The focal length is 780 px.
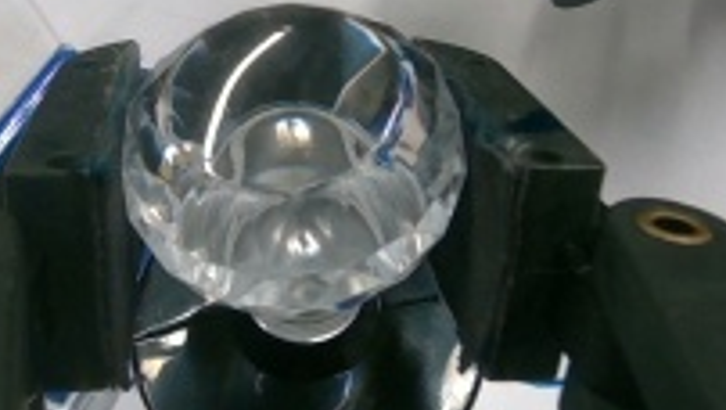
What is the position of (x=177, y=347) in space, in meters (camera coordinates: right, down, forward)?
(-0.024, 0.019, 0.101)

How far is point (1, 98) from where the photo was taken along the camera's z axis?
0.295 m

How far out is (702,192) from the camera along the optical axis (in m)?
0.293

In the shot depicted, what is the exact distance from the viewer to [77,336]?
0.078 m

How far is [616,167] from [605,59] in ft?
0.191

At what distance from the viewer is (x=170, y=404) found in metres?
0.100

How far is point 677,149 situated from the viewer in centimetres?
30.5

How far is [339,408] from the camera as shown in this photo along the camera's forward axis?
4.03 inches

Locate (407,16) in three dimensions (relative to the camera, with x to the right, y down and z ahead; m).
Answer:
(0.019, -0.084, 0.348)

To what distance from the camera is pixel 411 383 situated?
0.340 feet

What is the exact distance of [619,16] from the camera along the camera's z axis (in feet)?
1.155
